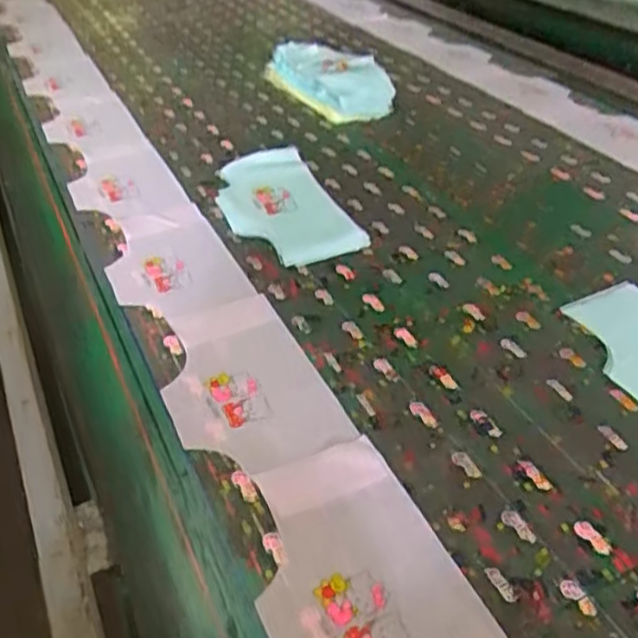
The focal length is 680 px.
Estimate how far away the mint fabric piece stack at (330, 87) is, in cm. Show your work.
Edges: (265, 70), (394, 98)
Physical size ≈ 28.1 cm
Size in pixels = √((394 - 265)² + (98 - 70)²) = 132 px
Depth = focal length · physical size / size in pixels = 680 · 28.1 / 132 = 144.8 cm
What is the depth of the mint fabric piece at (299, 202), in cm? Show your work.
Edges: (238, 158), (323, 260)
Physical size ≈ 20.5 cm
Size in pixels = √((323 - 238)² + (260 - 158)²) = 133 px
Depth = focal length · physical size / size in pixels = 680 · 20.5 / 133 = 104.8 cm
